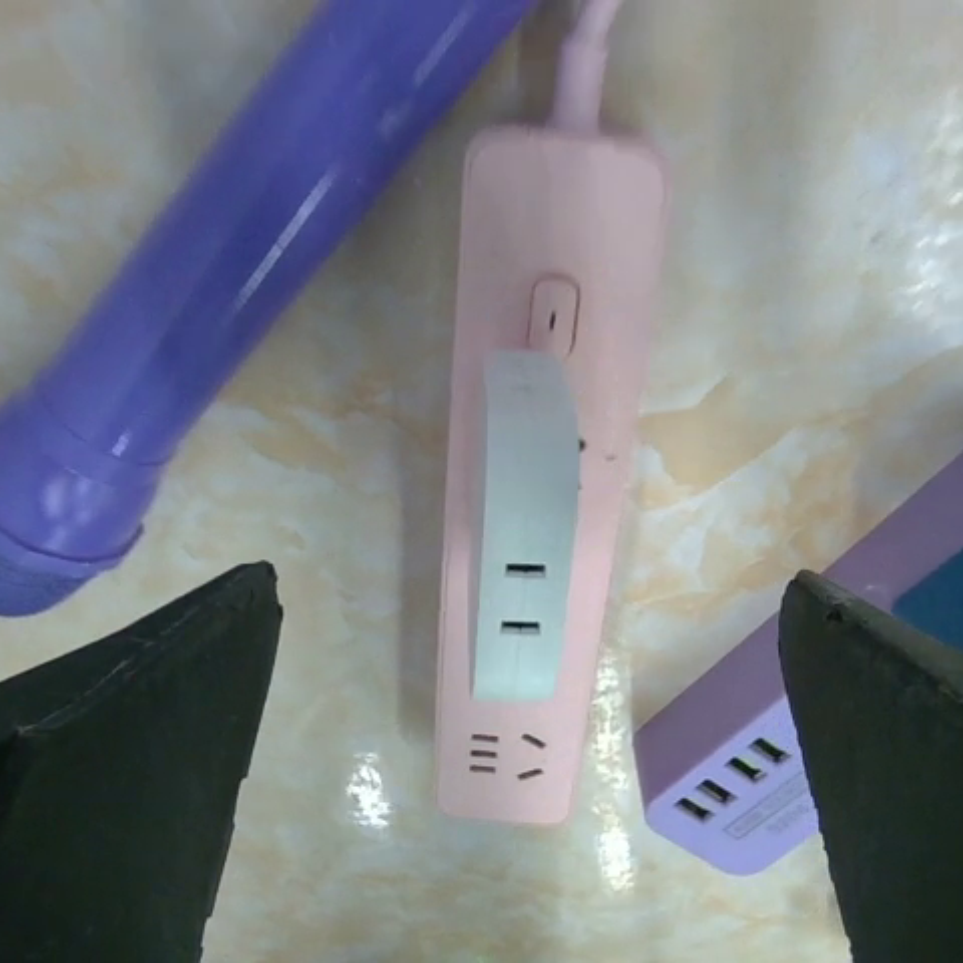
**Can you tell how far the pink power strip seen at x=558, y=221 is from the camera? A rough figure will do.**
The z-distance from the camera to the pink power strip is 183 mm.

**does the gripper's pointing line pass within 10 mm of the pink power strip**
No.

